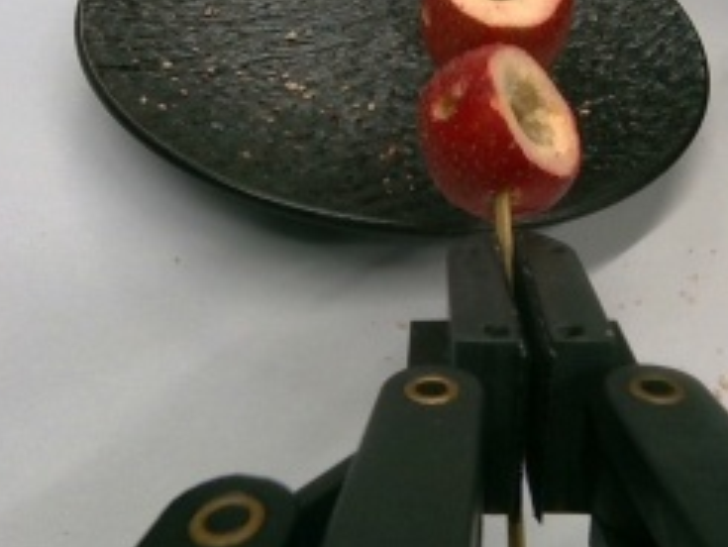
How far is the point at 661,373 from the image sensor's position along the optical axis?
0.069 metres

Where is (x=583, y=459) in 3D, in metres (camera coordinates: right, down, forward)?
(0.027, 0.022, 0.076)

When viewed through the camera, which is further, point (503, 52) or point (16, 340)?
point (16, 340)

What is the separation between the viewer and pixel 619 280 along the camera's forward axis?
7.06 inches

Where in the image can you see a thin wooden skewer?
(503, 221)

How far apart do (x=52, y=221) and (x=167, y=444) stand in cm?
7.5

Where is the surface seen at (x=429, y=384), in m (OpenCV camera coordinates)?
(0.008, 0.012, 0.073)

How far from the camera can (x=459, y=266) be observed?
0.312 feet

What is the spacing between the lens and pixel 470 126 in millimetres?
91

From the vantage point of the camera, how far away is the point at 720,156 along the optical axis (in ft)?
0.701

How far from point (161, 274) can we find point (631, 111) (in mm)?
151

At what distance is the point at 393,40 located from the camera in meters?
0.230

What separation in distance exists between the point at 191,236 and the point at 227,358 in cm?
4.0

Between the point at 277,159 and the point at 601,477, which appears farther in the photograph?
the point at 277,159

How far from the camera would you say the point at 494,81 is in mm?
91

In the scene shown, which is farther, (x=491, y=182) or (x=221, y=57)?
(x=221, y=57)

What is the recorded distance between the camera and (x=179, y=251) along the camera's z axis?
17.9cm

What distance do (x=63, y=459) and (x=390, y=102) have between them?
0.134 m
